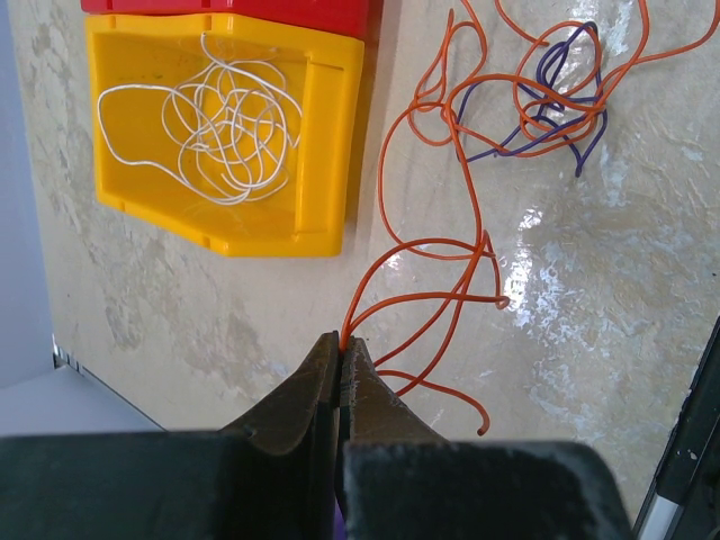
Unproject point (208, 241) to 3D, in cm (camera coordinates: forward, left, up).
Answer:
(25.0, 9.0, 1.8)

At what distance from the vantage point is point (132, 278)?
0.463m

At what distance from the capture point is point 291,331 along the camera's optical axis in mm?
340

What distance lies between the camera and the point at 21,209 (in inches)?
22.75

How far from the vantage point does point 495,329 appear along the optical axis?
24.6 centimetres

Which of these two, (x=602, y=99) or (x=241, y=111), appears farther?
(x=241, y=111)

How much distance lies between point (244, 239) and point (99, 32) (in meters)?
0.162

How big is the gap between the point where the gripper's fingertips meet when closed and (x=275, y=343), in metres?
0.219

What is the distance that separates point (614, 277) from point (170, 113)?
307 mm

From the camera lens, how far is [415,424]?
0.077 m

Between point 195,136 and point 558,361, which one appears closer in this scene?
point 558,361

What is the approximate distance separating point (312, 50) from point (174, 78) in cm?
14.6

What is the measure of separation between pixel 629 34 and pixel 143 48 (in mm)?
284

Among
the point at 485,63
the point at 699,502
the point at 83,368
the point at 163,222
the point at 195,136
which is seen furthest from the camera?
the point at 83,368

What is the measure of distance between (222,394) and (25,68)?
0.442 metres

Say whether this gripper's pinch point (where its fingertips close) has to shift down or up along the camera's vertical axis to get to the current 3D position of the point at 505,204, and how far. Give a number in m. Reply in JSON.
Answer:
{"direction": "up", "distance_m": 0.061}

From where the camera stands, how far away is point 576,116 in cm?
20.1

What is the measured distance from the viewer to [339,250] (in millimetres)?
264

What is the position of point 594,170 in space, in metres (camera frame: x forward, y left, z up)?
(0.202, -0.106, 0.048)

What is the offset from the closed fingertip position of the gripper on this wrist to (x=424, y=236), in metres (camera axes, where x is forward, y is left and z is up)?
(0.111, -0.042, 0.046)

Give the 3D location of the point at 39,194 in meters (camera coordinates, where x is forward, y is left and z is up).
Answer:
(0.549, 0.415, 0.101)

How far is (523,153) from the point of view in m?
0.218

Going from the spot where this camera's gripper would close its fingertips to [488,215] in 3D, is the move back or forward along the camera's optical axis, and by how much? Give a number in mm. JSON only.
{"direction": "forward", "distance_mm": 87}

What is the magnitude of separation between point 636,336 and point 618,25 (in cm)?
14.0

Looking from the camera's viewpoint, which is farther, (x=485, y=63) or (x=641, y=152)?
(x=485, y=63)

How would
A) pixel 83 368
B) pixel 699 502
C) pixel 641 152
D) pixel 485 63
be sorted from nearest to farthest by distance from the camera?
pixel 699 502 < pixel 641 152 < pixel 485 63 < pixel 83 368

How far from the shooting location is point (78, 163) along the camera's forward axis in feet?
1.565
